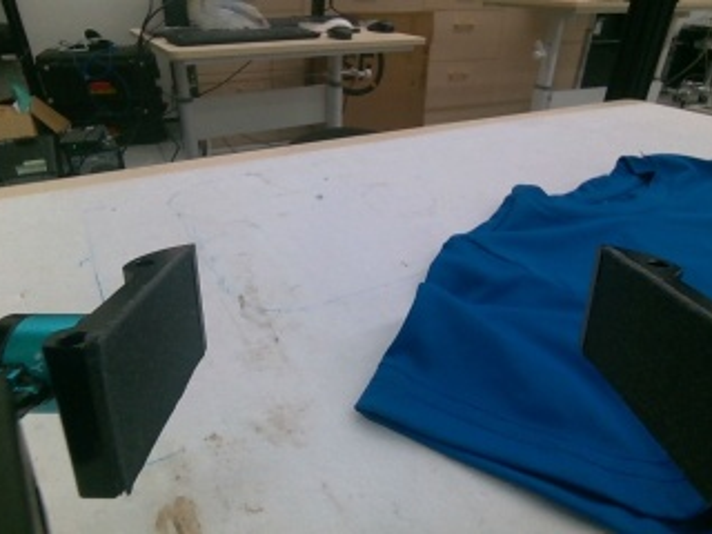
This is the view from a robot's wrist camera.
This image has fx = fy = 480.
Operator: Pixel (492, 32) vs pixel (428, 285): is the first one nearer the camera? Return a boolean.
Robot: False
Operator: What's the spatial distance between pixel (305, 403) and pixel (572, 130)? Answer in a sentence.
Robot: The distance is about 17.5 inches.
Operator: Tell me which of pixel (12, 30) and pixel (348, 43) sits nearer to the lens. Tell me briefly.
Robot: Looks like pixel (348, 43).
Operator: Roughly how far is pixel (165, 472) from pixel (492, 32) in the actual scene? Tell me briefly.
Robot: Around 113.8 inches, point to point.
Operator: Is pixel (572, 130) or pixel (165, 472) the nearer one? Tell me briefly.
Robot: Pixel (165, 472), I think.
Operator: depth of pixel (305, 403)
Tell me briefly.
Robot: Maybe 6.7 inches.
